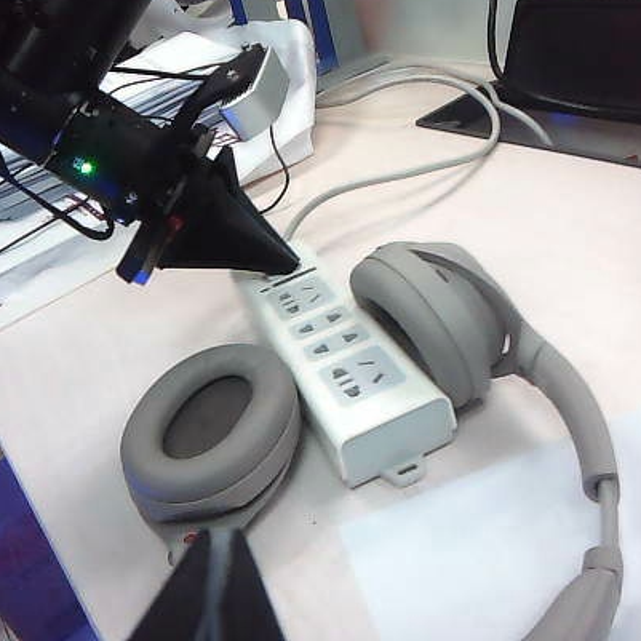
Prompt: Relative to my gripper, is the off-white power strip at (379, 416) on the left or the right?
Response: right

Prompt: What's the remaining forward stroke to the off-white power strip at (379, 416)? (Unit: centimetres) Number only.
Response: 17.4

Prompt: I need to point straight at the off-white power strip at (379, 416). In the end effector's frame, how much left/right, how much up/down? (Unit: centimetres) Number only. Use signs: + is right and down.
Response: (4.6, 14.6)

